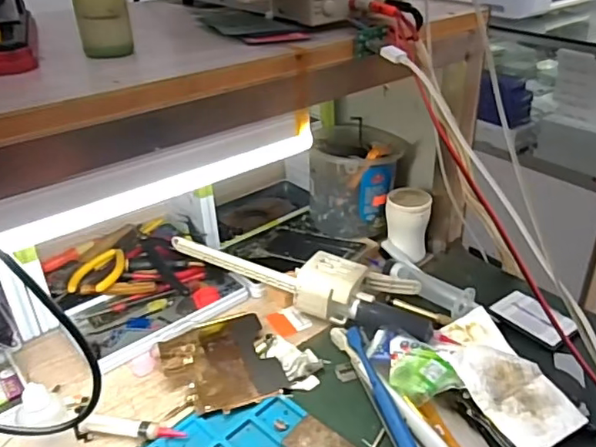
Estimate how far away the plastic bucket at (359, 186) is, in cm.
72.7
